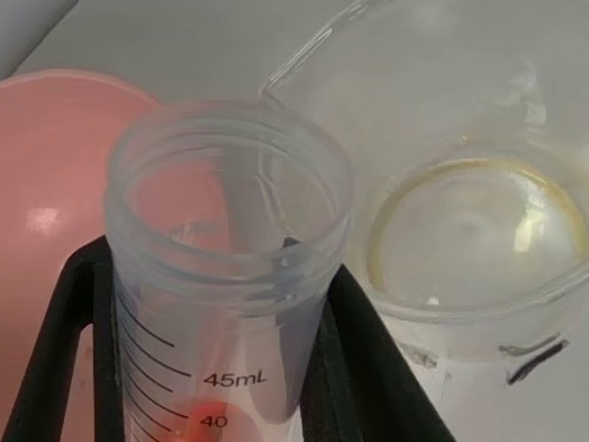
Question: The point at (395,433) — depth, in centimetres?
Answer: 9.0 cm

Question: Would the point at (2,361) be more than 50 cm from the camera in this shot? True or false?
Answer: false

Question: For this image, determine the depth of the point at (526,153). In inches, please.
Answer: 10.5 in

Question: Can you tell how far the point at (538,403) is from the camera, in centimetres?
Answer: 24.6 cm

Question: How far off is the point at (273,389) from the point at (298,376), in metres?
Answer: 0.005 m

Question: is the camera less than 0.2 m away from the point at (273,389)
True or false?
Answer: true

